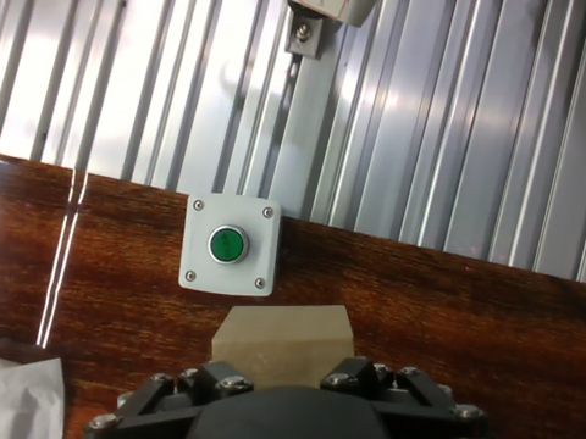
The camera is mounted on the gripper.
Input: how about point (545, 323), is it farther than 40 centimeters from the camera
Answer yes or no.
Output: Yes
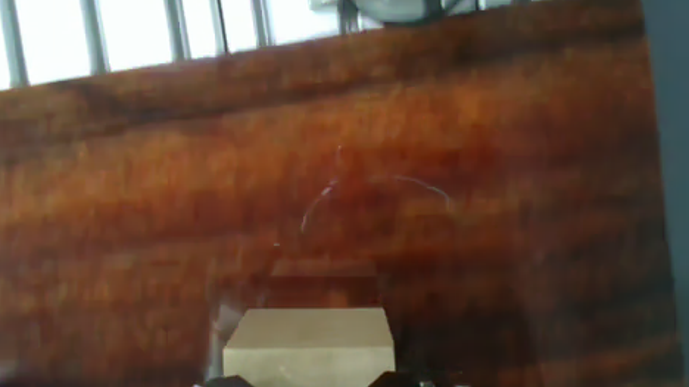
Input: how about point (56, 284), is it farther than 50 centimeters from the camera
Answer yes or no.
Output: No
